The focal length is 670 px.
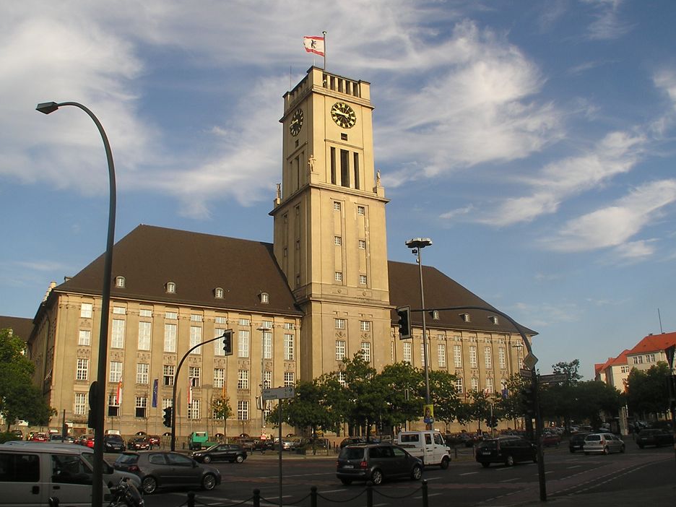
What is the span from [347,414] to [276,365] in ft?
51.4

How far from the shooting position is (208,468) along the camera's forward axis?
25.2m

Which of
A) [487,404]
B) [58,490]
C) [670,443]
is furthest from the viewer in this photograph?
[487,404]

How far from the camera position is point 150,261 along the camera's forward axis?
2825 inches

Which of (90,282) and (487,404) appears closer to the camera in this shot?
(90,282)

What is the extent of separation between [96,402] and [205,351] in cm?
5763

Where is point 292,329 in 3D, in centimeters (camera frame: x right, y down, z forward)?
(-511, 861, 7556)

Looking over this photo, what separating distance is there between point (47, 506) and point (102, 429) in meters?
2.11

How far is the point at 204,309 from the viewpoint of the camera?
70.9m

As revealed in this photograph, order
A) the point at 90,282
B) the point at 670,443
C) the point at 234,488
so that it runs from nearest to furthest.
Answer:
the point at 234,488
the point at 670,443
the point at 90,282

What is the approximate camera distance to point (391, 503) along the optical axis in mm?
20542

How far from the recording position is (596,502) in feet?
60.6

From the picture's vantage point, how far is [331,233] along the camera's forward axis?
76608mm

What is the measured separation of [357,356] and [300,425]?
30.9ft

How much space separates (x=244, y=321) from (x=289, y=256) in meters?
10.6

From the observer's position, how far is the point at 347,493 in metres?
23.7

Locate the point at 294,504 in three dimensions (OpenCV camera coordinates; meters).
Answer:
(-1.31, 7.52, 20.06)

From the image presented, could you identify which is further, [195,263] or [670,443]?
[195,263]

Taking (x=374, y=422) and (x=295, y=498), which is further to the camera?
(x=374, y=422)

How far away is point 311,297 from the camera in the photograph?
242ft

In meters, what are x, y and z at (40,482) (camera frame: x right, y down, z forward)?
(-6.34, 4.89, 14.22)

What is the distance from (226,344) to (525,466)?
17.6 meters

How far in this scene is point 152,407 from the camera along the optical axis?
6493 centimetres
